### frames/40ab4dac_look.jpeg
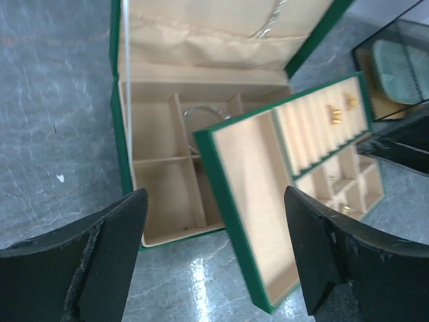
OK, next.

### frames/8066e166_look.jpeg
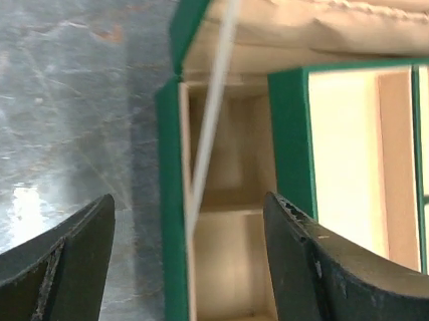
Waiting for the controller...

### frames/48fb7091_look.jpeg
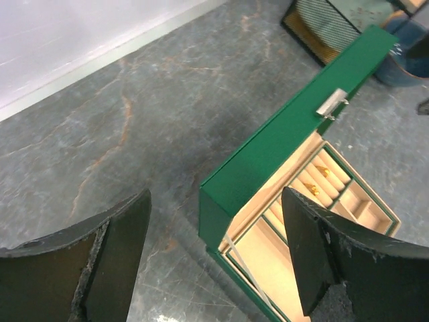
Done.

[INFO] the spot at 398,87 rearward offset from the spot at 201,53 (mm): 100
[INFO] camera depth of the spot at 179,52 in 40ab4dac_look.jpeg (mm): 264
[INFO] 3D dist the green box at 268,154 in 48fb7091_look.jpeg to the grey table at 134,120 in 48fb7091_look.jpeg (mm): 267
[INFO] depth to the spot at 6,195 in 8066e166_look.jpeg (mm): 245
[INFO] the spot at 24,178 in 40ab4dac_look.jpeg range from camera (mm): 261
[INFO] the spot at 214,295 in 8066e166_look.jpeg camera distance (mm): 284
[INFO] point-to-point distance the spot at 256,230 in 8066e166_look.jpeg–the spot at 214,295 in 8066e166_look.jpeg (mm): 56
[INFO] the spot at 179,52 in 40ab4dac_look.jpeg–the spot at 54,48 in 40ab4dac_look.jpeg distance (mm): 155
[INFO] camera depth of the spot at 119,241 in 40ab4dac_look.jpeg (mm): 106
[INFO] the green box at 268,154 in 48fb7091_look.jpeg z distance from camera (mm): 175
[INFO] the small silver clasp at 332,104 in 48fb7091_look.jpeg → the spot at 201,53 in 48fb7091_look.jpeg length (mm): 310
